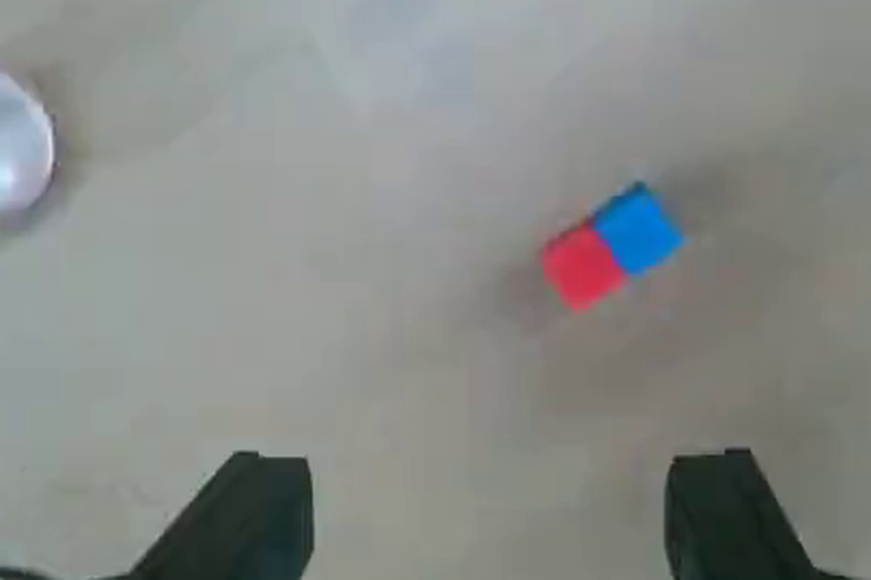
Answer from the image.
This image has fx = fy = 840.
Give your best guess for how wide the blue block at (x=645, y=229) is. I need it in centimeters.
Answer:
3.7cm
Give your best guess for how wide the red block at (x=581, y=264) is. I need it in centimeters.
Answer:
3.6cm
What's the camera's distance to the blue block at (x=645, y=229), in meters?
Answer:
0.449m
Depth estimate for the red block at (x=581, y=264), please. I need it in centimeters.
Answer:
45.2cm
